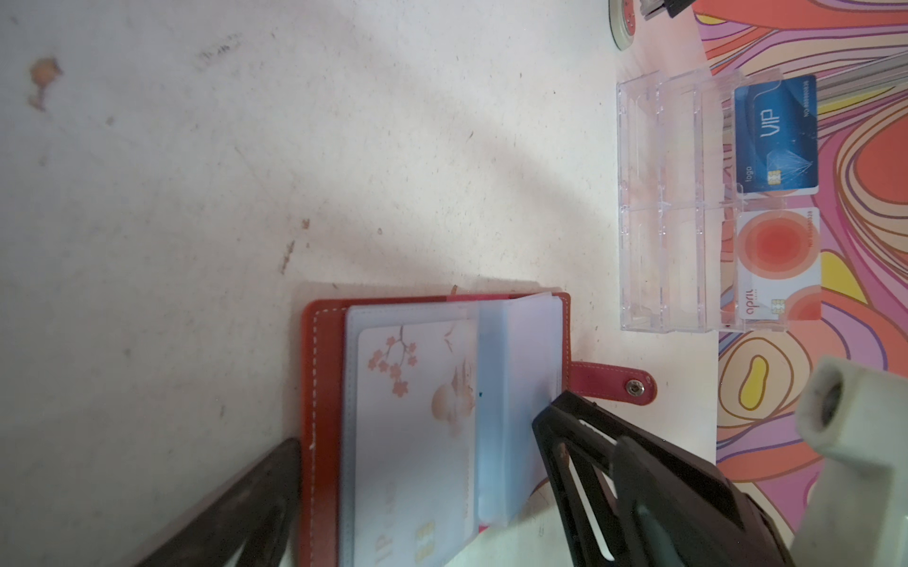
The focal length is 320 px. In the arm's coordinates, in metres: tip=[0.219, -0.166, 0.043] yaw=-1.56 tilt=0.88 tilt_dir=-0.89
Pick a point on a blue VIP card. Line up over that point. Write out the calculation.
Blue VIP card: pixel (773, 107)
Where the gripper would land: (405, 434)
Gap right in the image ≈ 0.294 m
Gap up in the image ≈ 0.185 m
Image right, in the arm's axes = (cos(yaw), sin(yaw)) = (cos(-1.56), sin(-1.56)) = (0.011, -1.000)
Image up, in the arm's axes = (-sin(yaw), cos(yaw)) = (1.000, 0.011)
Move = gap right × image right + gap up × image up = 0.294 × (0.011, -1.000) + 0.185 × (1.000, 0.011) = (0.188, -0.292) m
Goal = tip + move = (0.219, -0.166) + (0.188, -0.292) = (0.407, -0.458) m
Length of the move = √(0.188² + (-0.292)²) = 0.347 m
Lined up already (within 0.02 m)? 0.347 ≥ 0.02, so no
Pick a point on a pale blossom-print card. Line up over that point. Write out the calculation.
Pale blossom-print card: pixel (414, 501)
Where the gripper would land: (405, 434)
Gap right in the image ≈ 0.004 m
Gap up in the image ≈ -0.024 m
Image right, in the arm's axes = (cos(yaw), sin(yaw)) = (cos(-1.56), sin(-1.56)) = (0.011, -1.000)
Image up, in the arm's axes = (-sin(yaw), cos(yaw)) = (1.000, 0.011)
Move = gap right × image right + gap up × image up = 0.004 × (0.011, -1.000) + (-0.024) × (1.000, 0.011) = (-0.024, -0.004) m
Goal = tip + move = (0.219, -0.166) + (-0.024, -0.004) = (0.195, -0.170) m
Length of the move = √((-0.024)² + (-0.004)²) = 0.024 m
Lined up already (within 0.02 m)? 0.024 ≥ 0.02, so no
